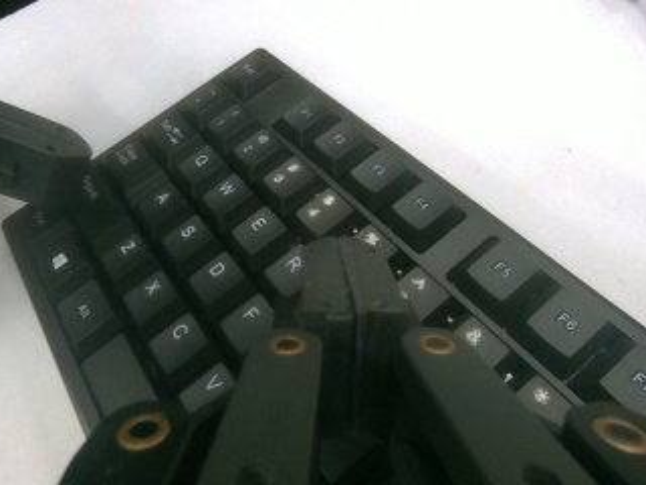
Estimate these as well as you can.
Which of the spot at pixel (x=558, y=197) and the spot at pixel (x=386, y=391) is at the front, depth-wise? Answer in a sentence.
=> It's the spot at pixel (x=386, y=391).
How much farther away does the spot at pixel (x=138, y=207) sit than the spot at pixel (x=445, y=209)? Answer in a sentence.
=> The spot at pixel (x=138, y=207) is 0.021 m farther back.
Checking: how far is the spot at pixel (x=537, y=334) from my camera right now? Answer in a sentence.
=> It's roughly 0.108 m from the lens.
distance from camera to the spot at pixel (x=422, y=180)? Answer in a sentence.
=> It's about 0.138 m away.
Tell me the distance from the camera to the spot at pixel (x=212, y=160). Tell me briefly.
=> 0.154 m from the camera.
